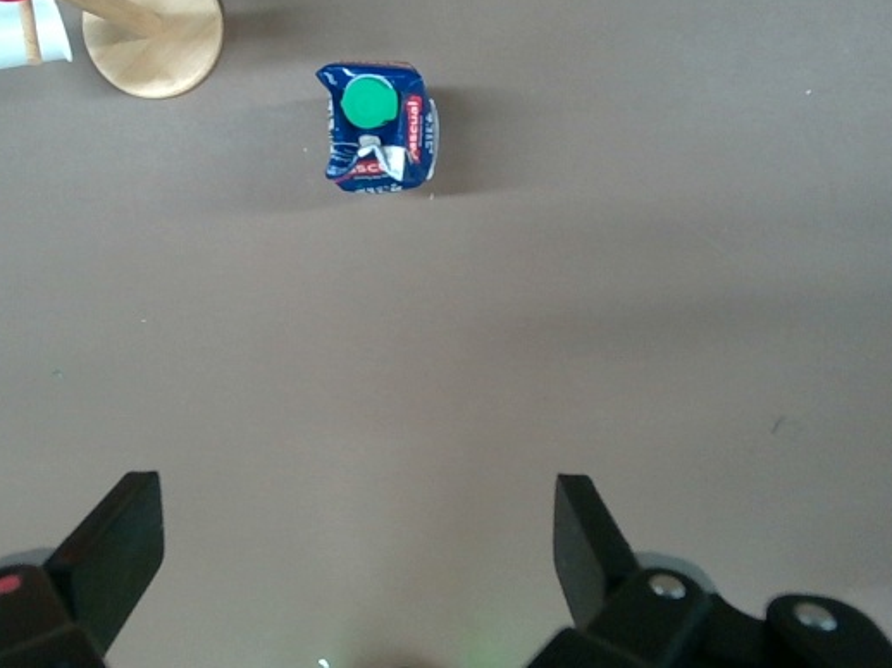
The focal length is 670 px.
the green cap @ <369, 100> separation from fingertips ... 295 millimetres
